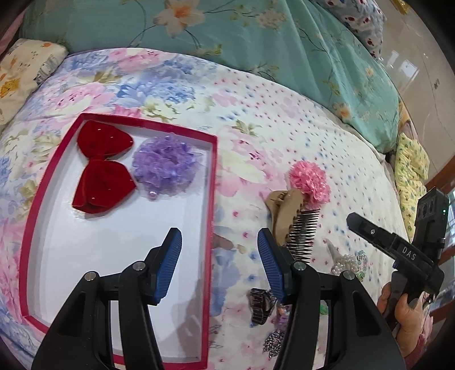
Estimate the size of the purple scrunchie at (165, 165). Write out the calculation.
Actual span ≈ 7.9 cm
Edge pixels: (144, 192), (183, 140)
Apparent span = √((183 − 144)² + (192 − 140)²) = 65 px
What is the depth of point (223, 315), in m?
0.160
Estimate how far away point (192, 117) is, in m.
0.281
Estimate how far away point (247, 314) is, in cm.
16.7
